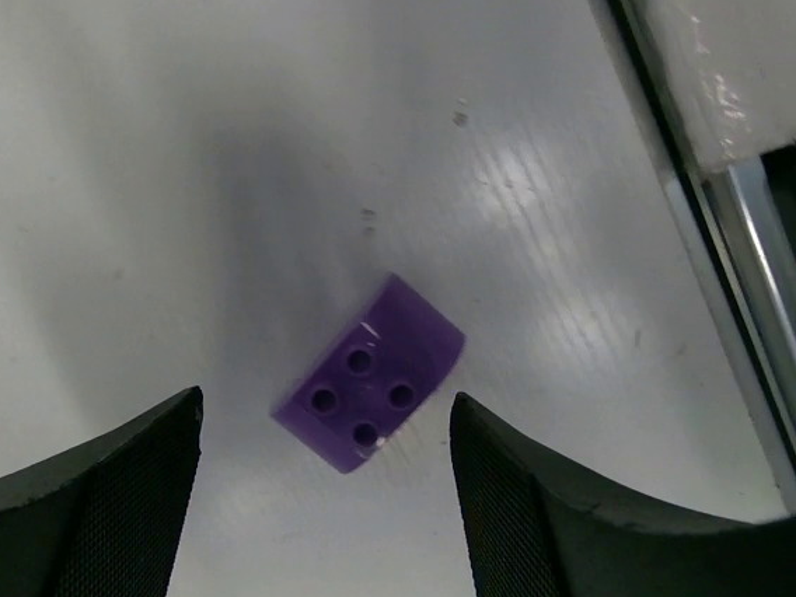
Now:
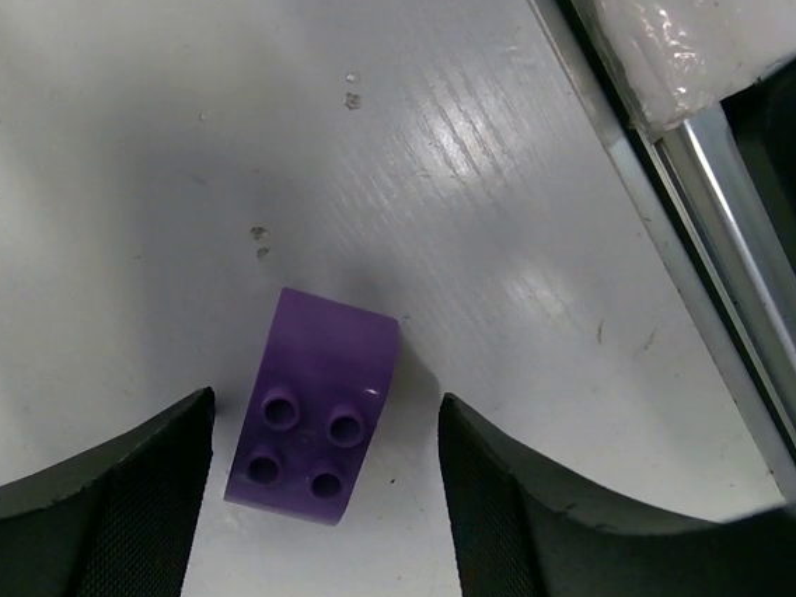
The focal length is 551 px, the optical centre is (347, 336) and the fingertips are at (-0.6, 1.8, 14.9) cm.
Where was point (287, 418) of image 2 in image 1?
[366, 368]
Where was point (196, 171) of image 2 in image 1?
[325, 158]
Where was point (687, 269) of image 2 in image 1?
[719, 296]
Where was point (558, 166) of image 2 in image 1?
[619, 193]
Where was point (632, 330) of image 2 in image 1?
[666, 340]
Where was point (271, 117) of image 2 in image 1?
[392, 122]
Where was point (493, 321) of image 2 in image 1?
[548, 317]
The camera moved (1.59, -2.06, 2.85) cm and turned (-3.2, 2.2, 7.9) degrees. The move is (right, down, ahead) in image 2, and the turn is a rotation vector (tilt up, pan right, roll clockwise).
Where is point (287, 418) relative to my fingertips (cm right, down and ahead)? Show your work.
In image 1: (366, 368)
Lens distortion: small
Corrected for the turn = (366, 368) rotated by (3.2, -2.2, -7.9) degrees = (347, 336)
Shift in y = 336 − 418 = -82 px
Pixels from centre = 336 − 336 = 0 px
Depth = (focal length × move down − pixels from centre × move ahead) ÷ shift = (551 × (-2.06) − 0 × 2.85) ÷ (-82) = (-1135.06 − 0) ÷ (-82) = -1135.06 ÷ (-82) = 13.8 cm
Right of the camera = (x − centre x) × depth ÷ focal length = (287 − 347) × 13.8 ÷ 551 = -1.5 cm
Down from the camera = (y − centre y) × depth ÷ focal length = (418 − 336) × 13.8 ÷ 551 = 2.1 cm
From the fingertips = (right, down, depth) − fingertips = (-1.5, 2.1, 13.8) − (-0.6, 1.8, 14.9) = (-0.9, 0.3, -1.1) cm
Between the fingers? yes
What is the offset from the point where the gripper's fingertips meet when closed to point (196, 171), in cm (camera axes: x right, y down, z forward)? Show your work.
In image 1: (325, 158)
Lens distortion: small
Corrected for the turn = (325, 158) rotated by (3.2, -2.2, -7.9) degrees = (276, 129)
Shift in x = 276 − 196 = 80 px
Pixels from centre = 276 − 347 = -71 px
Depth = (focal length × move right − pixels from centre × move ahead) ÷ shift = (551 × 1.59 − (-71) × 2.85) ÷ 80 = (876.09 − (-202.35)) ÷ 80 = 1078.44 ÷ 80 = 13.5 cm
Right of the camera = (x − centre x) × depth ÷ focal length = (196 − 347) × 13.5 ÷ 551 = -3.7 cm
Down from the camera = (y − centre y) × depth ÷ focal length = (171 − 336) × 13.5 ÷ 551 = -4.0 cm
From the fingertips = (right, down, depth) − fingertips = (-3.7, -4.0, 13.5) − (-0.6, 1.8, 14.9) = (-3.1, -5.8, -1.4) cm
Between the fingers? no
